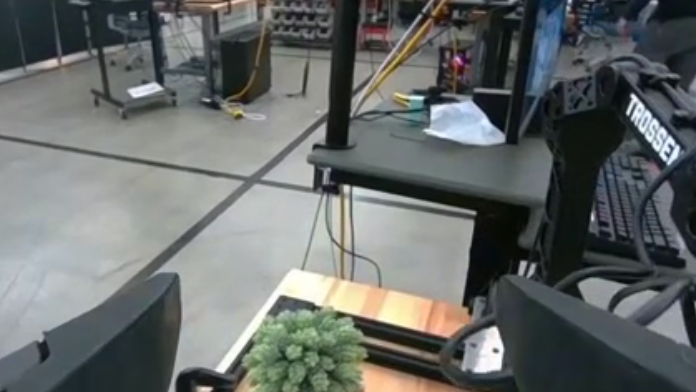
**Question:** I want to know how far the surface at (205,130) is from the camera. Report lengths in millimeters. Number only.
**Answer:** 4038

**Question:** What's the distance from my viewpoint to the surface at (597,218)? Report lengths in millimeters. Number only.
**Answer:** 990

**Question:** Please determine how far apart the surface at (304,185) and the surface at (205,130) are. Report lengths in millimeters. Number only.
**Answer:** 1245

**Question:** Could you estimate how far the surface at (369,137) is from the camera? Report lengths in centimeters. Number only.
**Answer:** 117.5

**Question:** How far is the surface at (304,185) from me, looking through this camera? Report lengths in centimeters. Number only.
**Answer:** 322.2

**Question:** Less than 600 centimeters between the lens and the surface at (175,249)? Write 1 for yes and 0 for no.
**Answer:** 1

